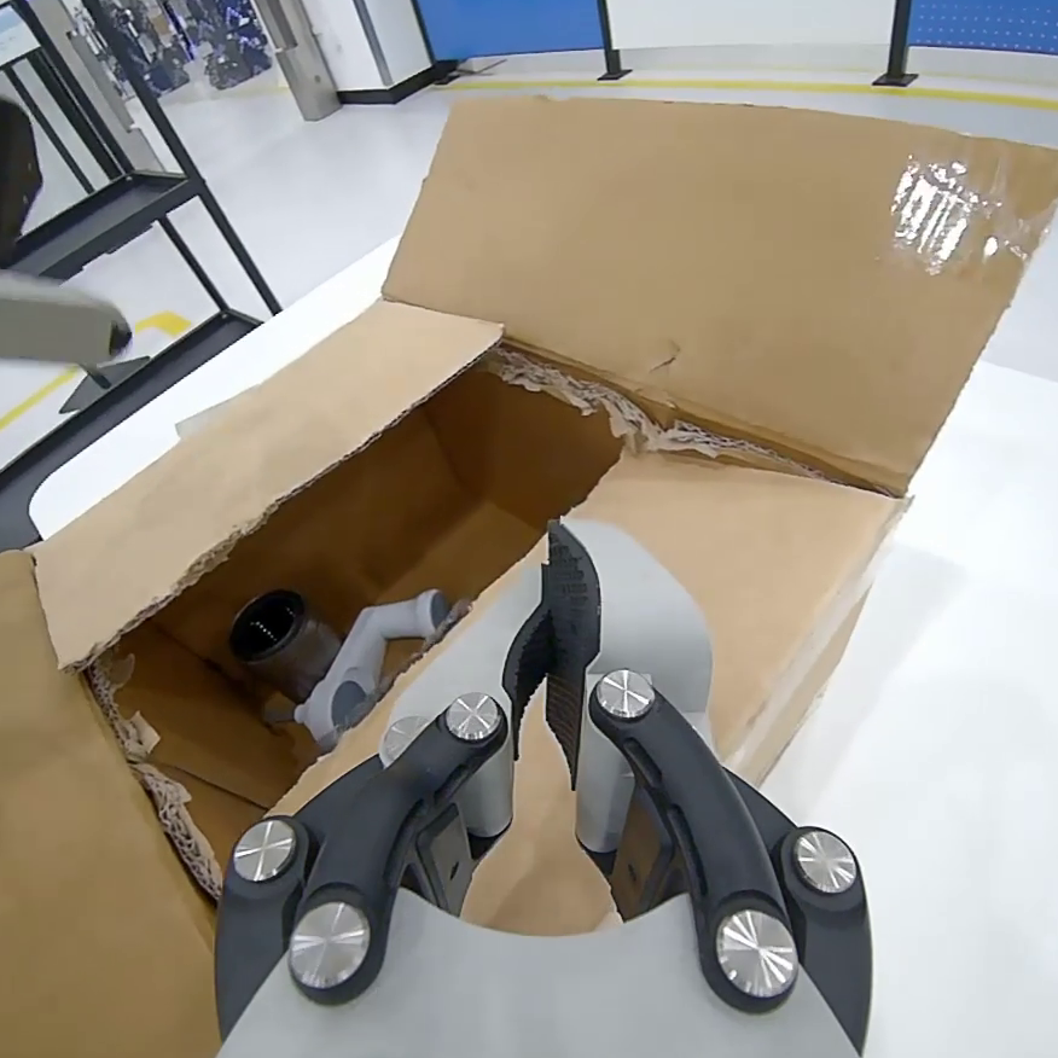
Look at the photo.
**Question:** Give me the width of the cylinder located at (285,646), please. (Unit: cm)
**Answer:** 5.9 centimetres

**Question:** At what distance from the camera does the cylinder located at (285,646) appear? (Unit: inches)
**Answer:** Around 12.5 inches.

